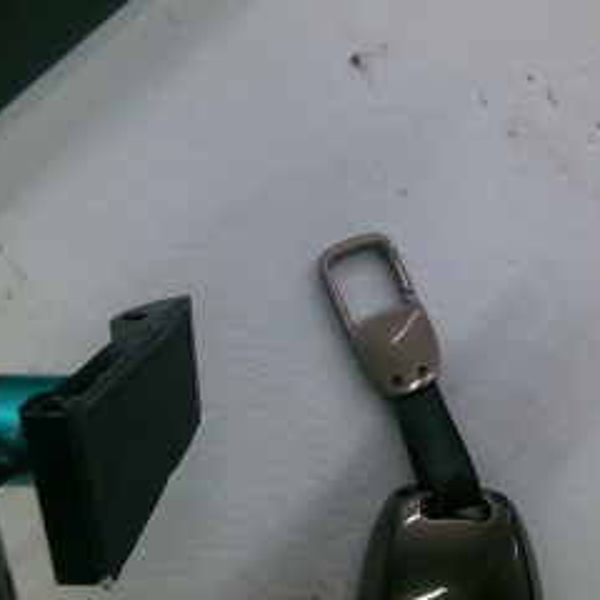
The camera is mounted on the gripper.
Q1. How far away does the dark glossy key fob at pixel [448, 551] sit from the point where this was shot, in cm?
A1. 11.5cm

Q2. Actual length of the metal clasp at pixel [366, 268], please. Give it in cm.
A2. 4.2cm

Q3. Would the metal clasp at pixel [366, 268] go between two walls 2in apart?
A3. Yes

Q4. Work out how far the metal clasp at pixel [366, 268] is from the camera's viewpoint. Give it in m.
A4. 0.146m

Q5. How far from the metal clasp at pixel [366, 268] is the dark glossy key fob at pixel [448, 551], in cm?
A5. 7.1cm

